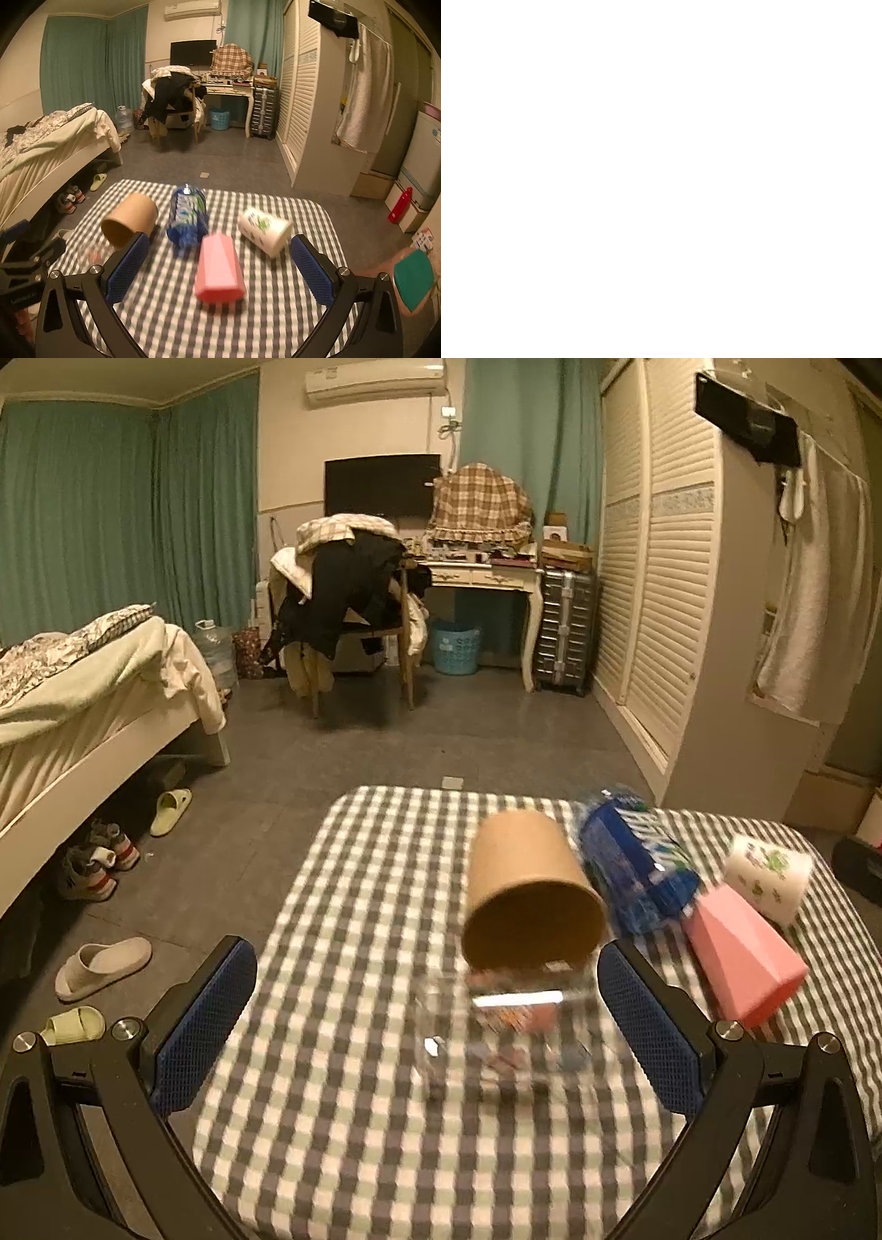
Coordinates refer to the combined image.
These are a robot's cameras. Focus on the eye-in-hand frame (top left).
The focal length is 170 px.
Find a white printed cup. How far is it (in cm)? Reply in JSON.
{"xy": [265, 230], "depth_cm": 25.6}
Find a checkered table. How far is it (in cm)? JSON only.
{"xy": [171, 325], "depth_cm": 16.6}
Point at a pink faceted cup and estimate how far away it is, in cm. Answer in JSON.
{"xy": [219, 271], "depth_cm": 19.5}
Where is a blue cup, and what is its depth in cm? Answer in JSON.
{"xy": [189, 217], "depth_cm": 25.8}
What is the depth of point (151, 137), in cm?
217.0
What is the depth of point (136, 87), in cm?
253.5
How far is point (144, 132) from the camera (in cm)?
236.6
